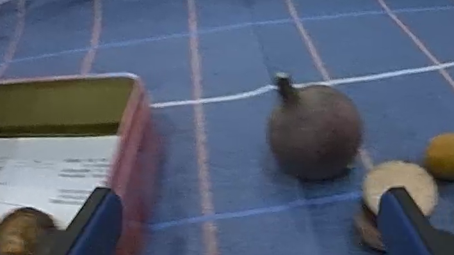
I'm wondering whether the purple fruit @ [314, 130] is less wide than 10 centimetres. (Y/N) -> Y.
